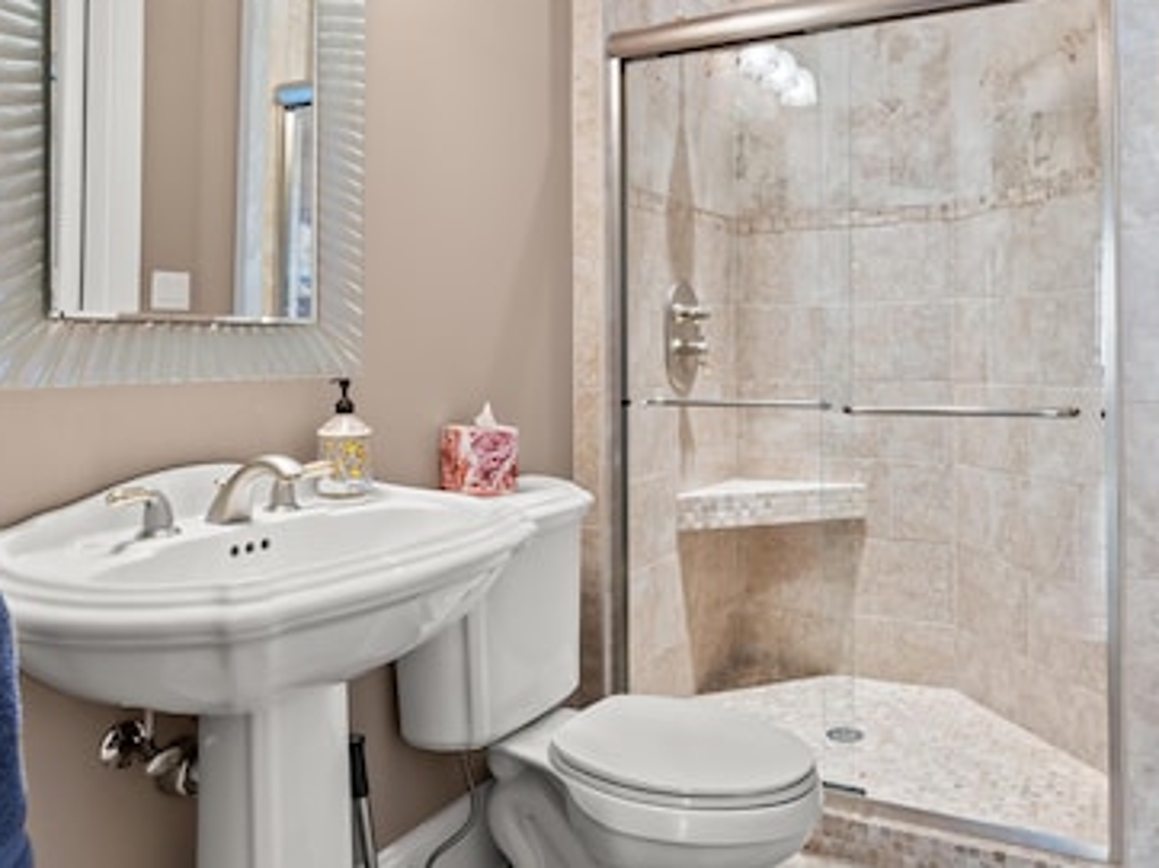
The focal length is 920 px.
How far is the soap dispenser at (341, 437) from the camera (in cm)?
152.2
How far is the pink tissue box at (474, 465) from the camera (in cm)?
180.5
